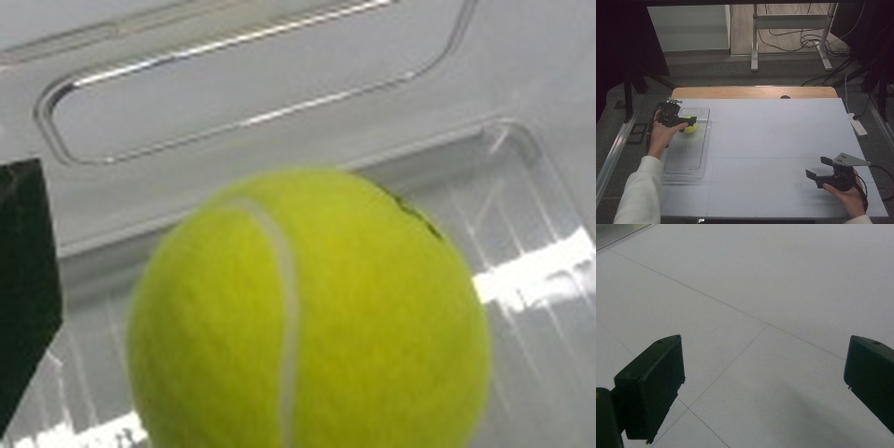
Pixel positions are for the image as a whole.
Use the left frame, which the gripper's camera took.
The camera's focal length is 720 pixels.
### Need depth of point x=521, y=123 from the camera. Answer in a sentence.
It's 19.8 cm away.

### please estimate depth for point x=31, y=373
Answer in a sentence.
It's 9.3 cm away.

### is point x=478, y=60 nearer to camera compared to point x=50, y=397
No.

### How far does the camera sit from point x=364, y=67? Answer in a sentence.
That's 20.4 cm.

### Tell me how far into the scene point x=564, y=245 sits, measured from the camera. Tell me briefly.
Around 18.3 cm.

